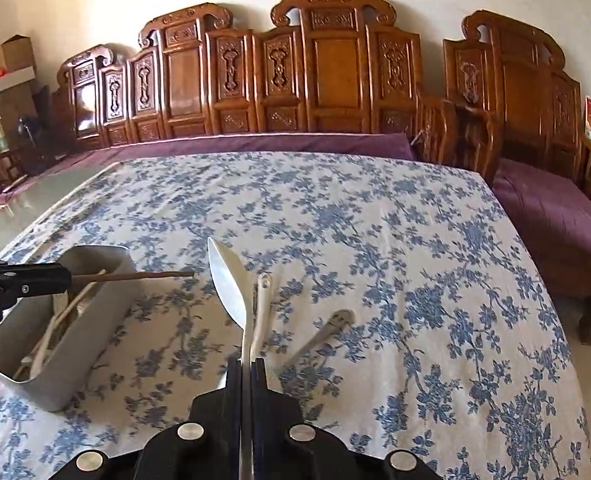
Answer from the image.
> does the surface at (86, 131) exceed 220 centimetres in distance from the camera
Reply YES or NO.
NO
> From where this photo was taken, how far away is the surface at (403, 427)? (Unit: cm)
roughly 21.8 centimetres
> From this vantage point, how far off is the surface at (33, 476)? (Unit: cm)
roughly 15.2 centimetres
